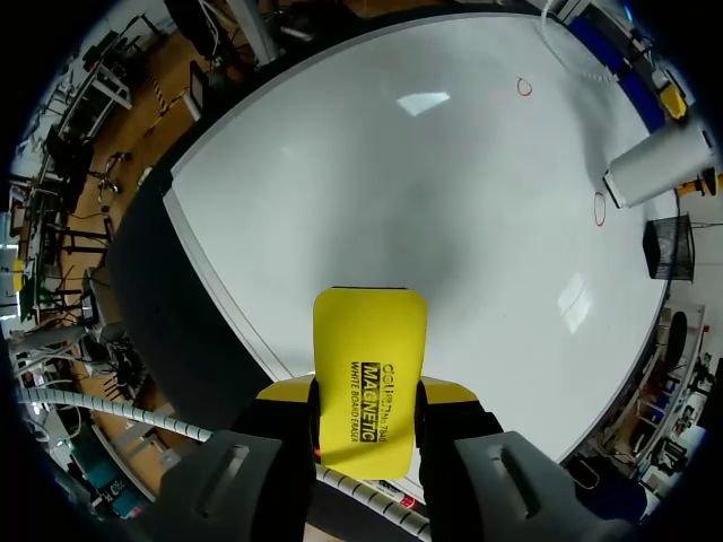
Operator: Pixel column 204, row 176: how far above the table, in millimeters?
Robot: 0 mm.
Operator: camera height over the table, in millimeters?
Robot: 167 mm.
